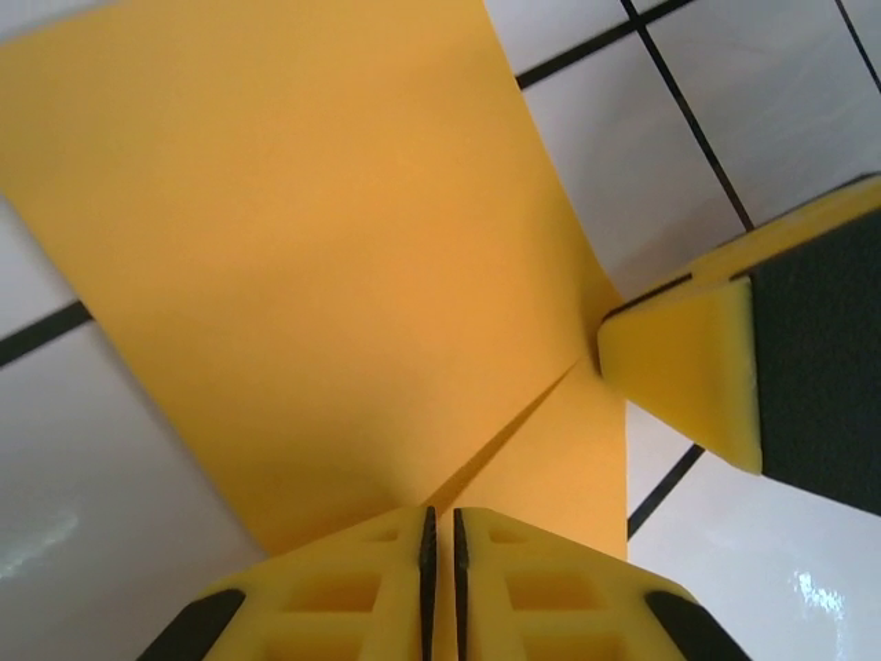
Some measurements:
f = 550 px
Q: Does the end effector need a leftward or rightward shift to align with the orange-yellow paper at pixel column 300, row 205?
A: left
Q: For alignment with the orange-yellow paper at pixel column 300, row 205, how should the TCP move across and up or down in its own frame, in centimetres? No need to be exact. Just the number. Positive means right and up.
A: [-3, 5]
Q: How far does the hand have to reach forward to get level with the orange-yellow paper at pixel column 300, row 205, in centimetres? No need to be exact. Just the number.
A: 3
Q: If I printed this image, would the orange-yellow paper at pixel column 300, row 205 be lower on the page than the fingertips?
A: no
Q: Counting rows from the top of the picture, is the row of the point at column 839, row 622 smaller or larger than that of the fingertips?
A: larger
